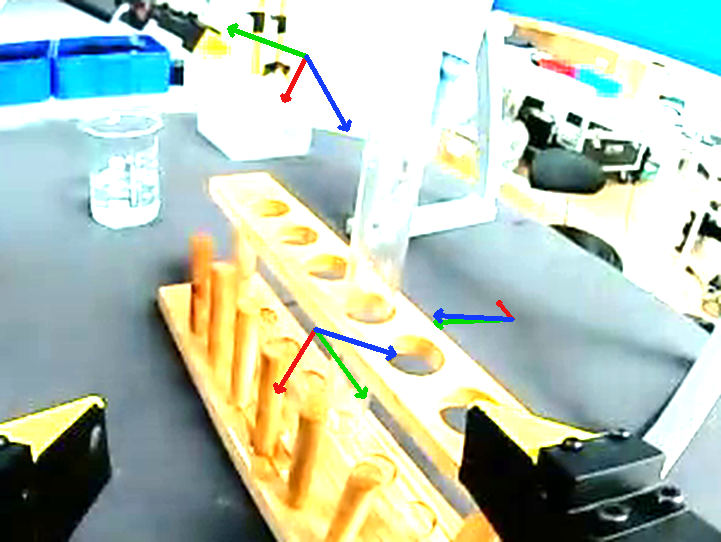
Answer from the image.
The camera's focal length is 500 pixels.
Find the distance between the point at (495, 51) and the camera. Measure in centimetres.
~38.6 cm
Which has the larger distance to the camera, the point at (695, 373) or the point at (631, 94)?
the point at (631, 94)
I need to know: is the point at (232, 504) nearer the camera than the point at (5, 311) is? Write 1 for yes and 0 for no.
1
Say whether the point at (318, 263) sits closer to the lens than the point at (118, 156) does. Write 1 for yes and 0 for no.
1
